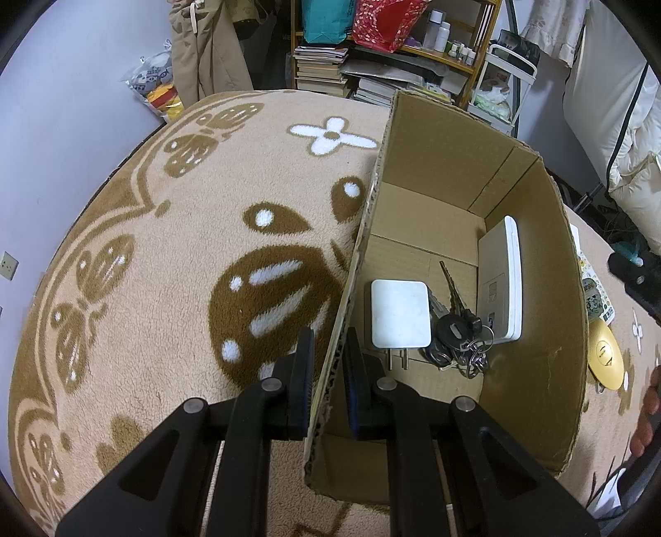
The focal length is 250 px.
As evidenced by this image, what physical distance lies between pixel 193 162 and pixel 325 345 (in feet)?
0.887

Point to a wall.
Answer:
[62,103]

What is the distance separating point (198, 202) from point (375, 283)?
0.637ft

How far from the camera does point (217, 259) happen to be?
20.6cm

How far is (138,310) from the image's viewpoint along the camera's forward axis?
18.2 centimetres

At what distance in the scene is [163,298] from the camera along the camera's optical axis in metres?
0.189

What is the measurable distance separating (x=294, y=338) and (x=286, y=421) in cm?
11.7

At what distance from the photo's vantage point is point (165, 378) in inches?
6.30

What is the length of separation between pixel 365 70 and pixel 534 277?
0.959m

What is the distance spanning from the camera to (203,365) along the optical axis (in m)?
0.167

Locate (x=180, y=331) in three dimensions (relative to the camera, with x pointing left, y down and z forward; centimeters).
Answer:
(11.7, 5.0, 17.7)

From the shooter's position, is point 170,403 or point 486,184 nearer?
point 170,403

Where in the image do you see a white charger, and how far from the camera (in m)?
(399,313), 0.172 m

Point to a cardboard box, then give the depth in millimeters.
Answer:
(537, 330), 130 millimeters

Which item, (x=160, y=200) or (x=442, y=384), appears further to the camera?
(x=160, y=200)

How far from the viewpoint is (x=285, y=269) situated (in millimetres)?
203

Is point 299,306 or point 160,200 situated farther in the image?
point 160,200

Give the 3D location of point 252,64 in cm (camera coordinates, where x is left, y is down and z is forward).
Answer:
(31.4, -87.0, 78.9)

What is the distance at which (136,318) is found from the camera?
0.588 feet

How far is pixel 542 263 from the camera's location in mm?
140
